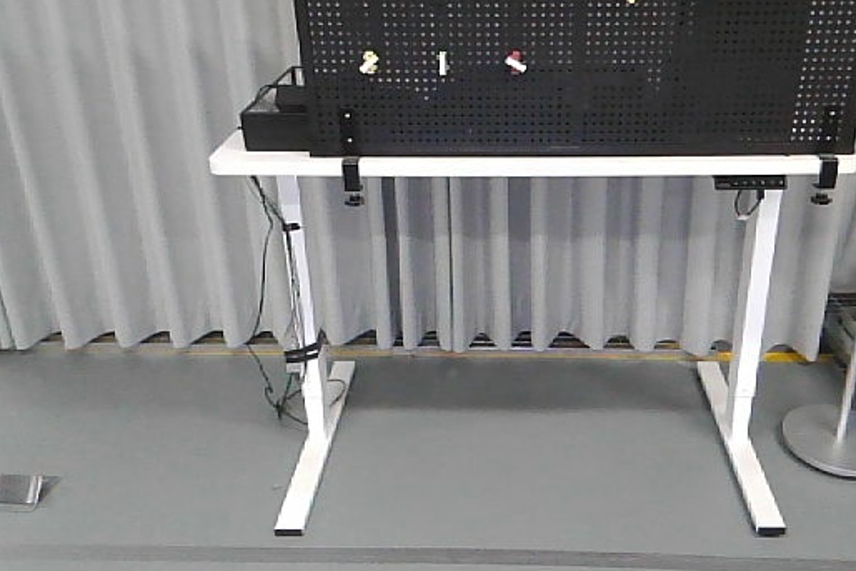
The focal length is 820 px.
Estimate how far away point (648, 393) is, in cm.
227.9
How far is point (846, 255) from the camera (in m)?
2.556
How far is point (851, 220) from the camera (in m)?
2.454
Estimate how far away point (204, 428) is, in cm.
220.0
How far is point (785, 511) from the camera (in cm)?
187.4
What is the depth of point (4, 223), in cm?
229.8
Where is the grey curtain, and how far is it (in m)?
(125, 30), 2.098 m
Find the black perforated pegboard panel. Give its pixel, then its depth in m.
(455, 20), 1.373 m
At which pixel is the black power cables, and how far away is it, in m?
(298, 340), 1.909 m
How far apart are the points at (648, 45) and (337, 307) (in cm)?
132.9
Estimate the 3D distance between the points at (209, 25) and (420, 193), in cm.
70.2
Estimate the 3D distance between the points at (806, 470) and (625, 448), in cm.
44.2
